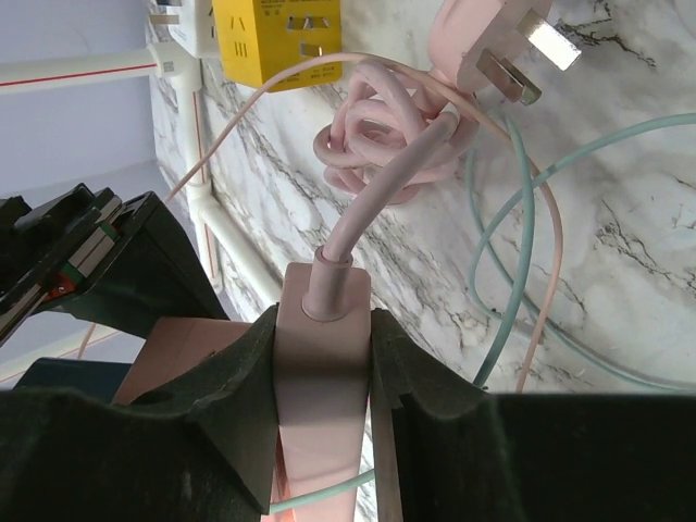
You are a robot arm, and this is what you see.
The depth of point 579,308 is 20.6 cm.
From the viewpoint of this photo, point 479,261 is 24.7 cm away.
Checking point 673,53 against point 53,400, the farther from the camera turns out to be point 673,53.
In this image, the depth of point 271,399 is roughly 11.6 cm.
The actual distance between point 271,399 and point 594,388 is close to 17.7 cm.
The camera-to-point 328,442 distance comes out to 13.5 cm.
